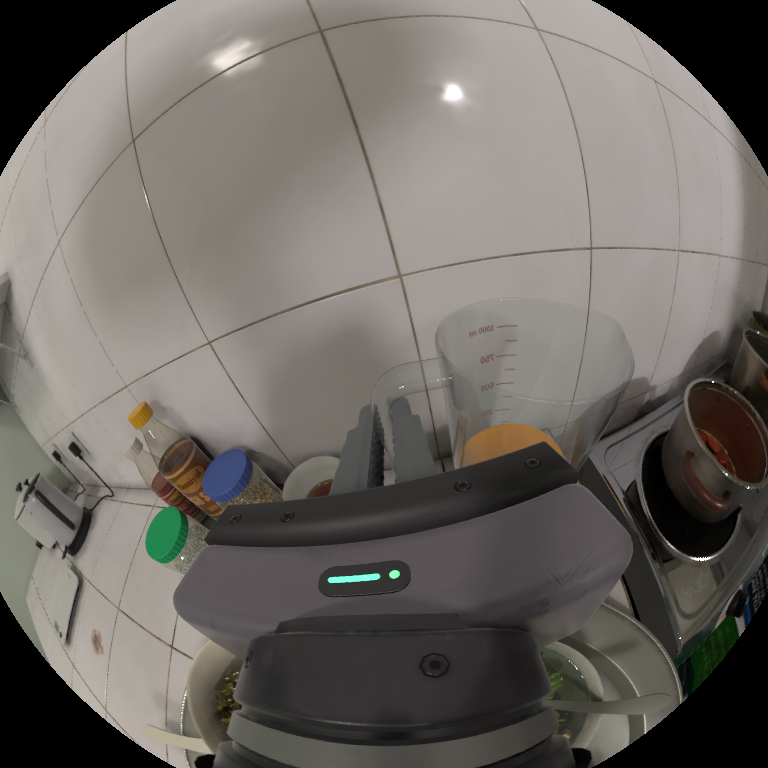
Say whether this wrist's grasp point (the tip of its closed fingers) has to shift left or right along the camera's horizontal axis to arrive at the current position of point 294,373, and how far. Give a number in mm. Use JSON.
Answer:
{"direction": "left", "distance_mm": 92}

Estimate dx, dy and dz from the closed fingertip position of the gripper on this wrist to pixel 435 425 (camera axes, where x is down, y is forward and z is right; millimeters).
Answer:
(26, 120, 58)

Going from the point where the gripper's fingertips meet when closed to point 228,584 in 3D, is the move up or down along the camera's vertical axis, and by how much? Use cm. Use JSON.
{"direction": "down", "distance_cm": 2.4}

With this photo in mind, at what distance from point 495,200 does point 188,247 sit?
26.8cm

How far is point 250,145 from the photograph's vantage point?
0.127m

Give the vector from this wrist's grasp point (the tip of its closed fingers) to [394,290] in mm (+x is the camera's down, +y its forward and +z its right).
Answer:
(-101, 26, 6)

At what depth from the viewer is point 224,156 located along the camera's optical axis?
128 millimetres

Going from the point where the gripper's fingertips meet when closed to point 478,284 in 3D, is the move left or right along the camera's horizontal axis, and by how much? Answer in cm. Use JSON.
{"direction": "right", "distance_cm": 8.0}

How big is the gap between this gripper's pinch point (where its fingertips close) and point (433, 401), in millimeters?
111

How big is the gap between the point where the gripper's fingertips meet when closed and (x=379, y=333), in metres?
0.084

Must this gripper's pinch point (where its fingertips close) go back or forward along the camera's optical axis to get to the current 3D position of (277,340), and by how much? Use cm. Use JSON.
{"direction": "forward", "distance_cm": 4.8}

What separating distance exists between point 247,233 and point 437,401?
0.817 ft

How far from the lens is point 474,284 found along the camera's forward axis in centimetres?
20.8

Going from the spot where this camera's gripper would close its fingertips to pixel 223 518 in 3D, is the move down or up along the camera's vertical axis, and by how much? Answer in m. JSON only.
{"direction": "down", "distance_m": 0.022}

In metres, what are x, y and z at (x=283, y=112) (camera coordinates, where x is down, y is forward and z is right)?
(-0.208, 0.113, -0.077)

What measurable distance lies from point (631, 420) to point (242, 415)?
642 mm

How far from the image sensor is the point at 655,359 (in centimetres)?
25.9

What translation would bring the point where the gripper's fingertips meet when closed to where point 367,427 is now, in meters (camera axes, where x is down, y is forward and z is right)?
(0.001, -0.040, -0.012)

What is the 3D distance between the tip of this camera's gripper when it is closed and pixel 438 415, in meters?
0.127

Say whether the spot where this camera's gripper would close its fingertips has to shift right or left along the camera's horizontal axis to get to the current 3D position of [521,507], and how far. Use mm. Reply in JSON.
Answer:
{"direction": "right", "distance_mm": 28}
